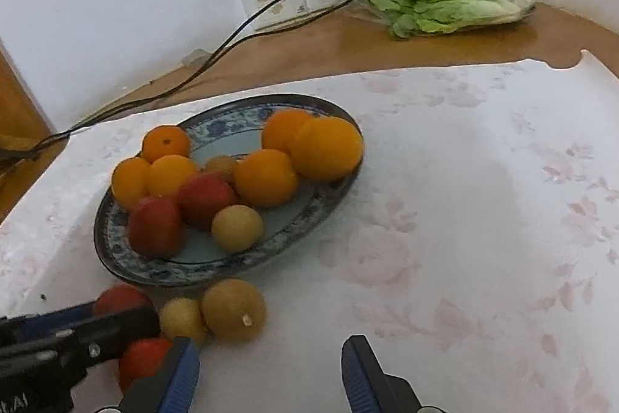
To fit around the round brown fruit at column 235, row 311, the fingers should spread 2.7 cm.
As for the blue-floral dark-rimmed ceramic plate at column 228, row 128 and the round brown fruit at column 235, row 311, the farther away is the blue-floral dark-rimmed ceramic plate.
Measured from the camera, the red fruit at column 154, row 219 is 19.0 cm away.
